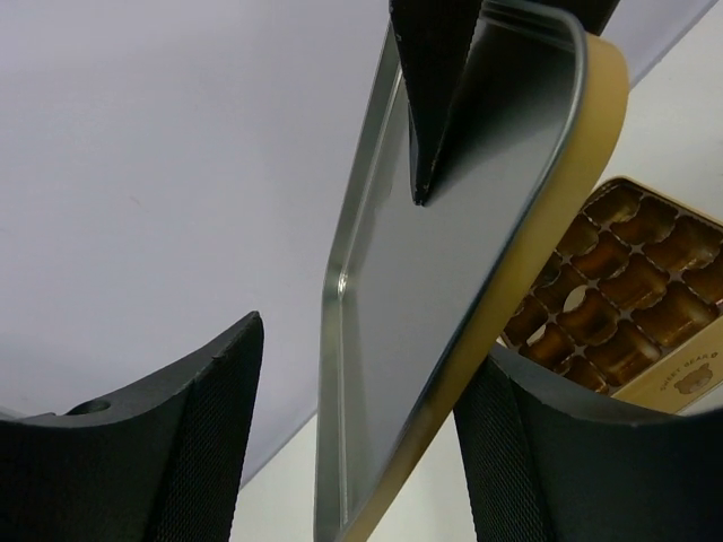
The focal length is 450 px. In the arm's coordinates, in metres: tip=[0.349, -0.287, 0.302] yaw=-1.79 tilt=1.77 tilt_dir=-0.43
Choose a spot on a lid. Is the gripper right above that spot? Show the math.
Lid: pixel (427, 279)
Spot straight below the gripper: (398, 360)
Error right in the image ≈ 0.028 m
Error up in the image ≈ 0.007 m
Image right, in the arm's axes = (cos(yaw), sin(yaw)) = (cos(-1.79), sin(-1.79)) = (-0.217, -0.976)
Image up, in the arm's axes = (-sin(yaw), cos(yaw)) = (0.976, -0.217)
Move = error right × image right + error up × image up = 0.028 × (-0.217, -0.976) + 0.007 × (0.976, -0.217) = (0.001, -0.029) m
New position = tip + move = (0.349, -0.287) + (0.001, -0.029) = (0.350, -0.316) m
Distance to move = √(0.001² + (-0.029)²) = 0.029 m
Lined up (within 0.02 m)? 0.029 ≥ 0.02, so no
